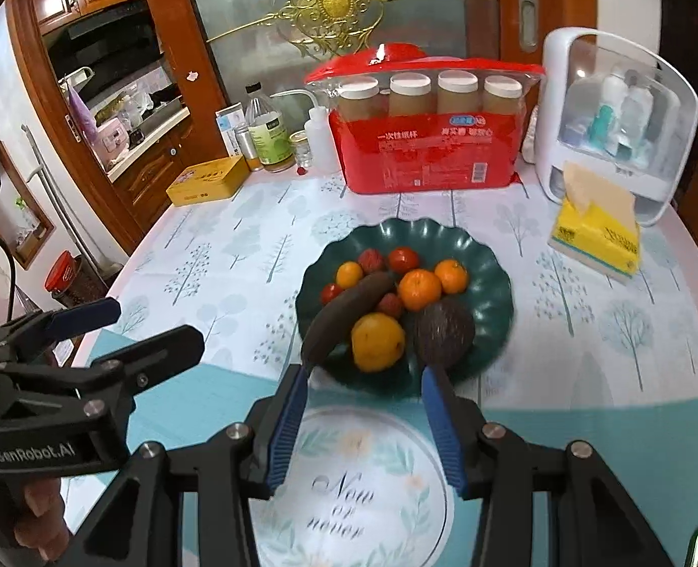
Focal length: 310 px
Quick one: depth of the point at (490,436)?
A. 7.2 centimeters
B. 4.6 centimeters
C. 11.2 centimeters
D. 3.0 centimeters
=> A. 7.2 centimeters
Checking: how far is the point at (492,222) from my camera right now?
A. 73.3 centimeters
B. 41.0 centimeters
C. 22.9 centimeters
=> B. 41.0 centimeters
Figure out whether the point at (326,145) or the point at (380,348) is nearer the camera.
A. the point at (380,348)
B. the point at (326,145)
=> A. the point at (380,348)
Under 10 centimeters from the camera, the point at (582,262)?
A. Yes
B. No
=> B. No
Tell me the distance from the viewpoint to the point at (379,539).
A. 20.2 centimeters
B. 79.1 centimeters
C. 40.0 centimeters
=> A. 20.2 centimeters
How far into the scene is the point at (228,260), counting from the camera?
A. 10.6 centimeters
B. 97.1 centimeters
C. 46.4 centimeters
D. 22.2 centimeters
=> C. 46.4 centimeters
